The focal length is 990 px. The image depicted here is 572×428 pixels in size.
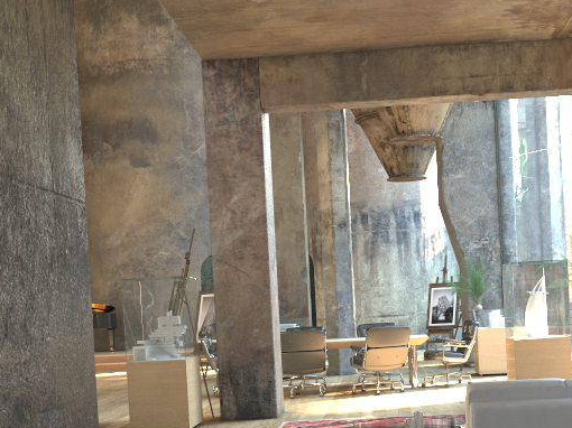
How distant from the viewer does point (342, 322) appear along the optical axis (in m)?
16.5

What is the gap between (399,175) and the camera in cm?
1972

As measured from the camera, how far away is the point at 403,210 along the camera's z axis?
946 inches

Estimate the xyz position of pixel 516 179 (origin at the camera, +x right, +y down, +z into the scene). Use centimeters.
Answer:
(1287, -189, 5514)

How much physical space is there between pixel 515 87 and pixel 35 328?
316 inches

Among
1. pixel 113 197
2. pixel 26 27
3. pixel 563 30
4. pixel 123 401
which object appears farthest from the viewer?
pixel 113 197

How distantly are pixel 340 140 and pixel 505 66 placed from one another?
655 cm

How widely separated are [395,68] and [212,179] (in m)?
2.26

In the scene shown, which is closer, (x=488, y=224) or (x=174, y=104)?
(x=488, y=224)

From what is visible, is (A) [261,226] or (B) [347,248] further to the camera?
(B) [347,248]

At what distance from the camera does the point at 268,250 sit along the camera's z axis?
1059cm

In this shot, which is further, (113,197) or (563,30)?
(113,197)

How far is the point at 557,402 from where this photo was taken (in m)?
4.98

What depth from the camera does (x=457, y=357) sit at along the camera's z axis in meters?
13.1

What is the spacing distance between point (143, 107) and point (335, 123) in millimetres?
9008

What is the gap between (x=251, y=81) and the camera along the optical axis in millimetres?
10764

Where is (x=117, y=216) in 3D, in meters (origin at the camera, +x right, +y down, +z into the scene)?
(-4.12, 0.10, 24.58)

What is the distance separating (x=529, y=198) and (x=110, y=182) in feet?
81.6

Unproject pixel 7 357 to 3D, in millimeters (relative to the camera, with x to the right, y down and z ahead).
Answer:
(-865, 449, 3076)

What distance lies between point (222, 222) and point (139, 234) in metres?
14.1

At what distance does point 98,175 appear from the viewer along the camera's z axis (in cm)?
2486

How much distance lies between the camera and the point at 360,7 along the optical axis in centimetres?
917

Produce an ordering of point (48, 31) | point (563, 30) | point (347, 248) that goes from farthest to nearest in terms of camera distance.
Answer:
point (347, 248) > point (563, 30) > point (48, 31)
